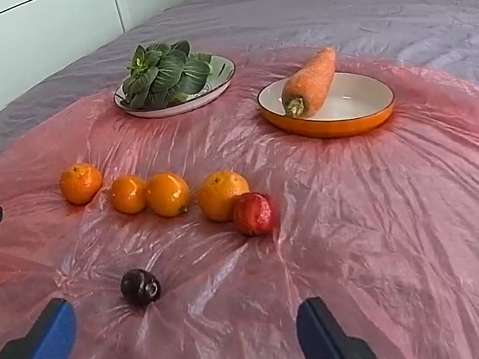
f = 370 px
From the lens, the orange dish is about 39.5cm away.
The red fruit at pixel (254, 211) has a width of 3.4cm.
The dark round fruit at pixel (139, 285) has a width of 2.7cm.
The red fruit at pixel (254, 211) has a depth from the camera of 27.0cm.
